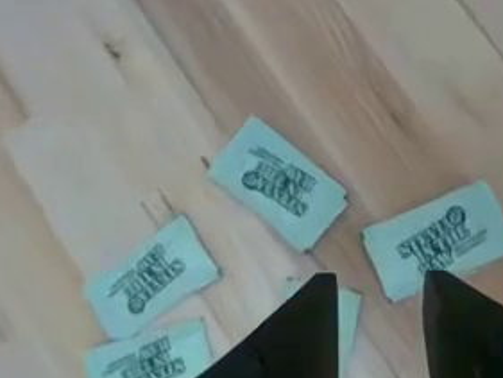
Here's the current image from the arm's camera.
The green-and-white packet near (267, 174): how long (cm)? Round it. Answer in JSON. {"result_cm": 6}
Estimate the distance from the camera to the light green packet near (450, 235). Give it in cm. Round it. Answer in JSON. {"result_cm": 25}
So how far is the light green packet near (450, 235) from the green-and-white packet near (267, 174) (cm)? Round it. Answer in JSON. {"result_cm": 9}
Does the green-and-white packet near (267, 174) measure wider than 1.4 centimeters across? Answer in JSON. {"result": true}
